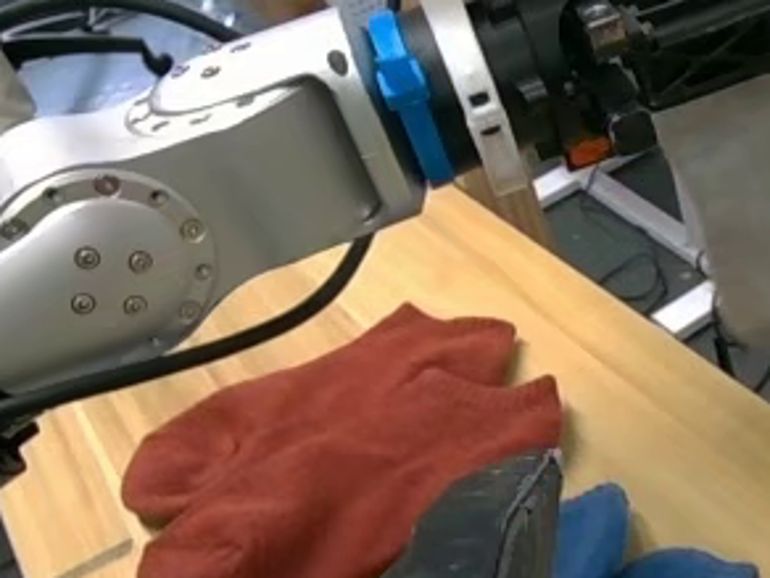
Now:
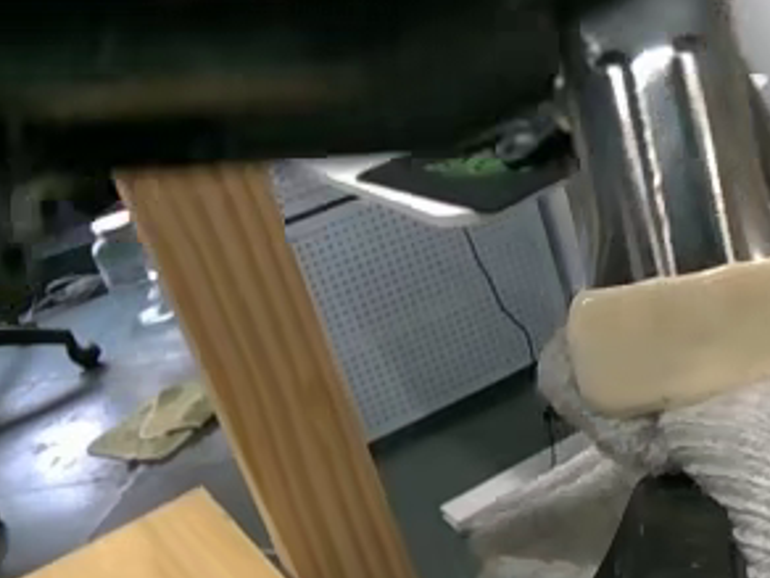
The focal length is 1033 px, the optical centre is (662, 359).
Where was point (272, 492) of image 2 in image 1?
hidden
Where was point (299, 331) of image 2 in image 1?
hidden
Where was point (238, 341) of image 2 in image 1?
hidden
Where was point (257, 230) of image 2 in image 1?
out of view
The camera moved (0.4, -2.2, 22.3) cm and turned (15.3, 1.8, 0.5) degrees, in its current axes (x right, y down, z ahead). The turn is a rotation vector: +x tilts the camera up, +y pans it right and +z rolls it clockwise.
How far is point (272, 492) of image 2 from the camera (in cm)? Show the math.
Same point in image 1: hidden, so can't triangulate
Estimated depth ≈ 38.4 cm
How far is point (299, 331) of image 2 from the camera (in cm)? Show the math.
Same point in image 1: hidden, so can't triangulate
Estimated depth ≈ 36.4 cm
